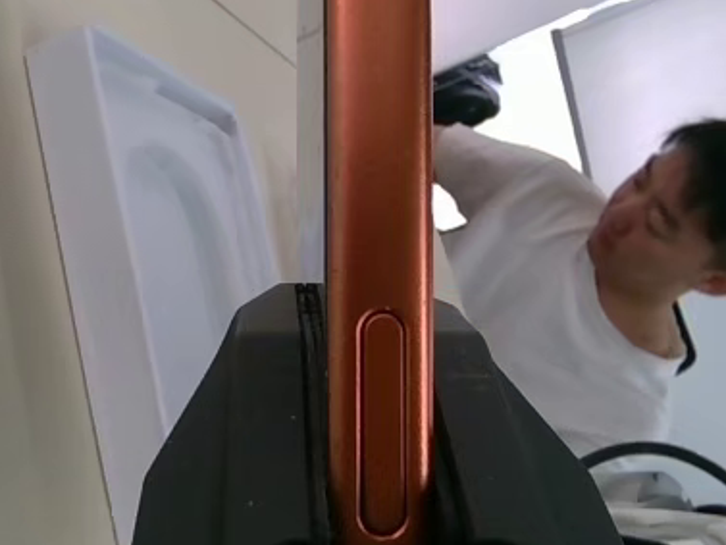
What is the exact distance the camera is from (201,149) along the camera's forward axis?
29.3 centimetres

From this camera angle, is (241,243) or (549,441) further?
(241,243)

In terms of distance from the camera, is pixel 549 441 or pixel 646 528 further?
pixel 646 528

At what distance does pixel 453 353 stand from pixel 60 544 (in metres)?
0.12

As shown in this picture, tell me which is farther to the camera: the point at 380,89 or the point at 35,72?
the point at 35,72

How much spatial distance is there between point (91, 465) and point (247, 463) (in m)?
0.13

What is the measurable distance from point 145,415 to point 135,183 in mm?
84

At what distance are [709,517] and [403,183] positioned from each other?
0.18 meters

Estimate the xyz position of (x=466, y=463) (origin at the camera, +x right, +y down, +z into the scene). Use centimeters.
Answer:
(0.8, 1.6, 6.5)

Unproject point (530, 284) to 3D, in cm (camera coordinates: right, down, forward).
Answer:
(21.3, 1.5, 101.1)

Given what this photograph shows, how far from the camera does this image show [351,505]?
0.06 m

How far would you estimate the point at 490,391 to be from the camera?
75 millimetres

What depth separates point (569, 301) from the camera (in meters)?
0.99

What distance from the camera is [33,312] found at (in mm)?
175

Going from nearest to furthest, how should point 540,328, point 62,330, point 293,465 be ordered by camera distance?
point 293,465 < point 62,330 < point 540,328

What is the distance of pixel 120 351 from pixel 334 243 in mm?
140

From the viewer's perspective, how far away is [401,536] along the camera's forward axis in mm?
63

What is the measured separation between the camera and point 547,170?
42.14 inches

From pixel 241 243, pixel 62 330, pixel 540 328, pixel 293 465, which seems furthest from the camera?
pixel 540 328

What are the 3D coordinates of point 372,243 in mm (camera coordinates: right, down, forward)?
(1, -2, 65)

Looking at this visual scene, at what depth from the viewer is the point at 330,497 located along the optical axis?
6.3cm

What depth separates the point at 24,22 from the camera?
21.1 cm
